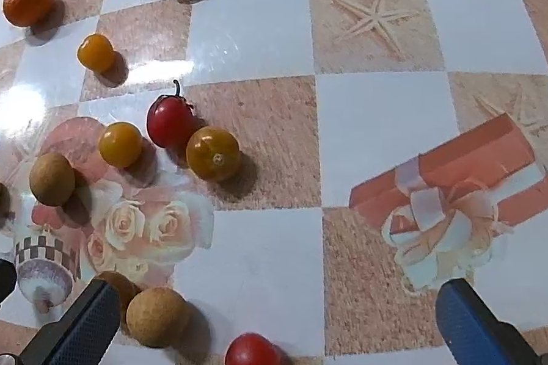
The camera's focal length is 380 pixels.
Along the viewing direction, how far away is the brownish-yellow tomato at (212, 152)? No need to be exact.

About 153 millimeters

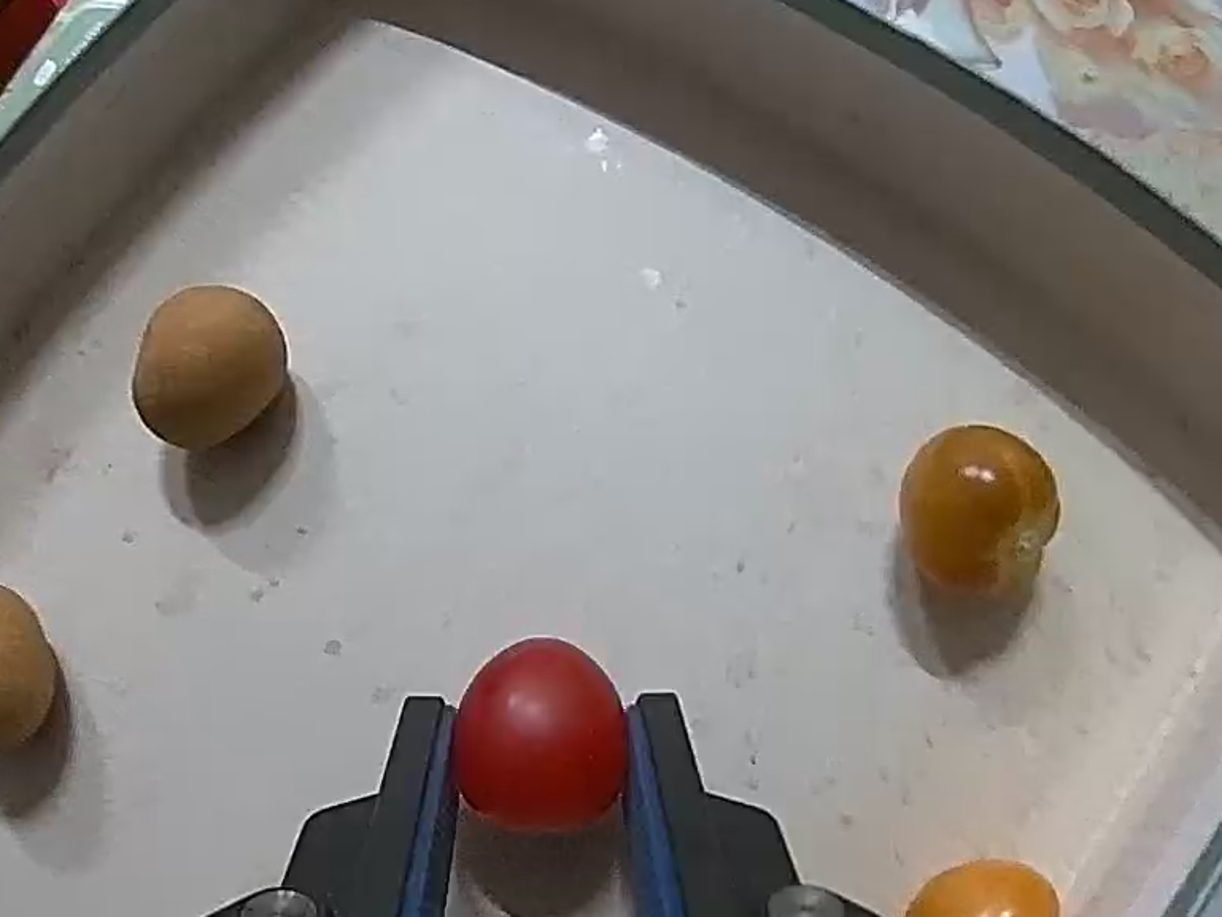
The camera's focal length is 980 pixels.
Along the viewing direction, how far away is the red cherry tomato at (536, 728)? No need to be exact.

About 111 millimeters

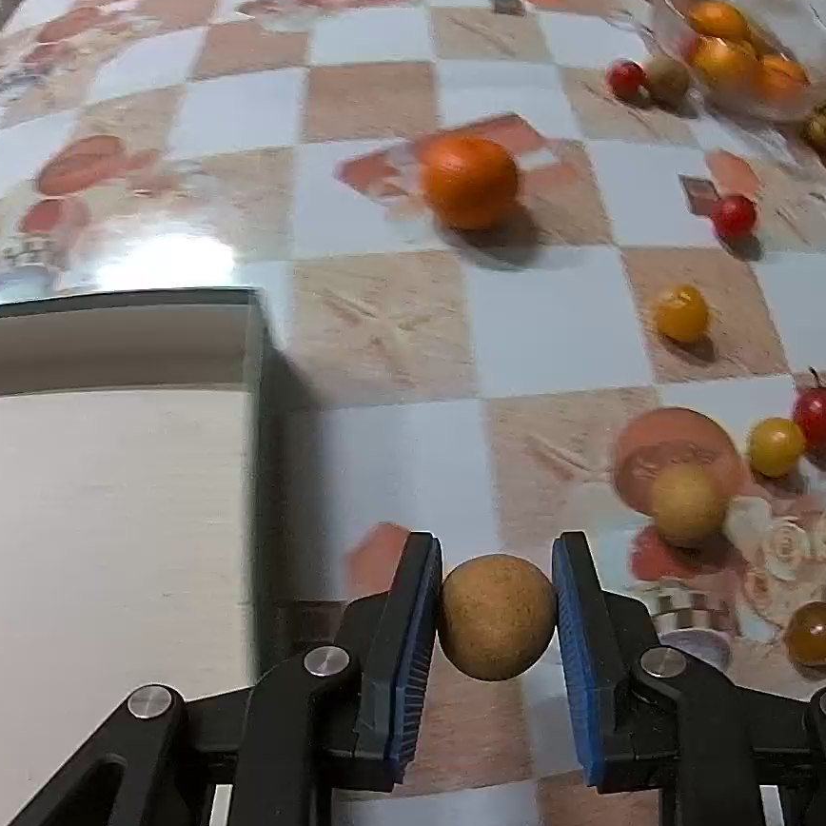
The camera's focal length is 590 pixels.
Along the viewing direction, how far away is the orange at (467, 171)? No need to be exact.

About 203 millimeters

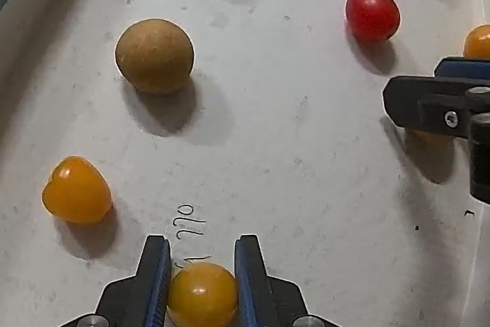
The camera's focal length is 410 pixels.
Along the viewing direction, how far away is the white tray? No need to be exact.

About 144 millimeters

